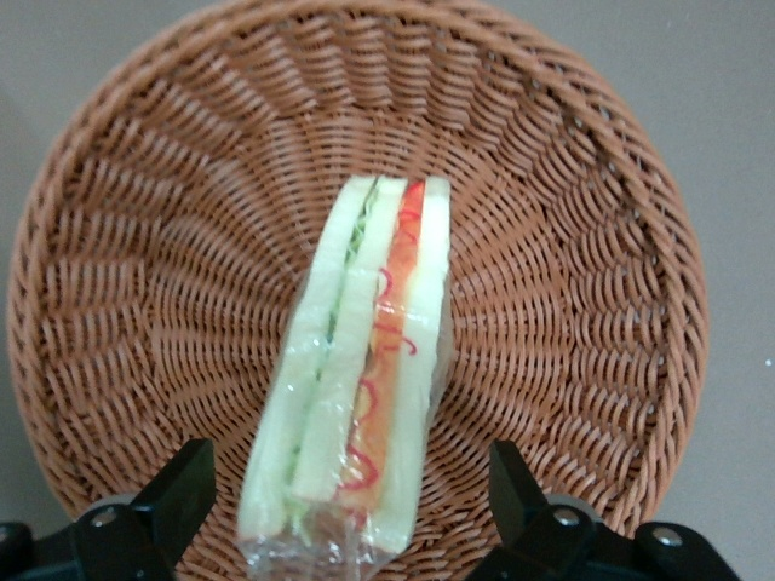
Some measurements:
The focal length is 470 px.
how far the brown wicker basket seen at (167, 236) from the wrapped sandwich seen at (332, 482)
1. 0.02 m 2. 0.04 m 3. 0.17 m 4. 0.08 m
3. 0.17 m
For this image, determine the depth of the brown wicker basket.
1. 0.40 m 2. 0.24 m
2. 0.24 m
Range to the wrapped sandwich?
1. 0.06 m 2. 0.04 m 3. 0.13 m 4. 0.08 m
3. 0.13 m
